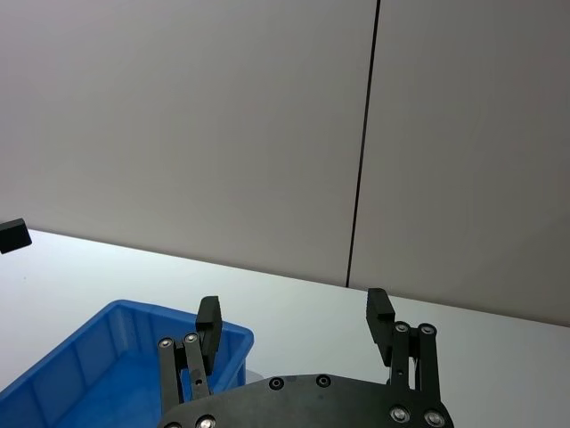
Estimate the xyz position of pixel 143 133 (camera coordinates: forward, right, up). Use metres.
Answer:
(0.577, -0.230, 0.134)

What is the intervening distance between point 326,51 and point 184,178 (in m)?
0.298

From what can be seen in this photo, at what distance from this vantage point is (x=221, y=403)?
99mm

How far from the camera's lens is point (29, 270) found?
579mm

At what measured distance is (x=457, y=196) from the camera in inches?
18.48

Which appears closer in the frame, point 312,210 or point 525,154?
point 525,154

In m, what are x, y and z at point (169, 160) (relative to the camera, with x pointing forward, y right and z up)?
(0.580, -0.188, 0.090)

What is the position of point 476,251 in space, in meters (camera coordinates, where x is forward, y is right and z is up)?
(0.488, 0.270, -0.051)

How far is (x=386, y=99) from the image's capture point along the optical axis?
0.454 metres

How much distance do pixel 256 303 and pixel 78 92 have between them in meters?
0.451

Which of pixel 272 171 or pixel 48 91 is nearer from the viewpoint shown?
pixel 272 171

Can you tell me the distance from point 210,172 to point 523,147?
43.5cm

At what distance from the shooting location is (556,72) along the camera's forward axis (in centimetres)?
38.8

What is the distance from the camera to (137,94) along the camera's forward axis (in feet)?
1.826

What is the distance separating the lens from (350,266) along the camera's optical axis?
1.826ft

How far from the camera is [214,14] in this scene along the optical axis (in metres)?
0.481

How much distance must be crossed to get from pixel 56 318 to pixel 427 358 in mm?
519

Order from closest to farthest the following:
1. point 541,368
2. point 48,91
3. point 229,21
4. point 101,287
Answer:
point 541,368, point 229,21, point 101,287, point 48,91

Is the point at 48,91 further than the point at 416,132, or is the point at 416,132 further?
the point at 48,91

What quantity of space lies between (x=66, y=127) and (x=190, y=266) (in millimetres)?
324

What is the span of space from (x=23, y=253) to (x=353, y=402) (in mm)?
714

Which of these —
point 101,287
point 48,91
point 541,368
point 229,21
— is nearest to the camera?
point 541,368

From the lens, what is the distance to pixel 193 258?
63.2cm
